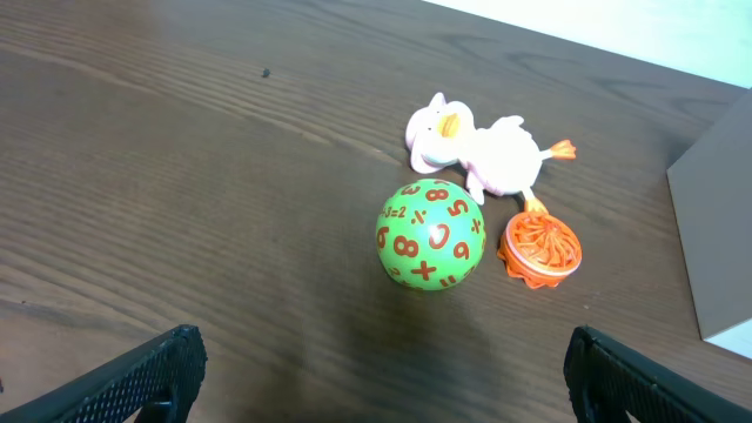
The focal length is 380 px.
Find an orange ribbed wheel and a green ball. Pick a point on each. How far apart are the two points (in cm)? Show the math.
Orange ribbed wheel: pixel (542, 248), depth: about 24.8 cm
Green ball: pixel (429, 225), depth: about 20.1 cm
Offset across the image: about 8.2 cm
Depth offset = 24.8 - 20.1 = 4.7 cm
Total distance = sqrt(offset across the image^2 + depth offset^2) = sqrt(8.2^2 + 4.7^2) = 9.5 cm
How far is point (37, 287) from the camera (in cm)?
21.0
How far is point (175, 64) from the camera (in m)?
0.360
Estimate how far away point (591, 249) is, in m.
0.290
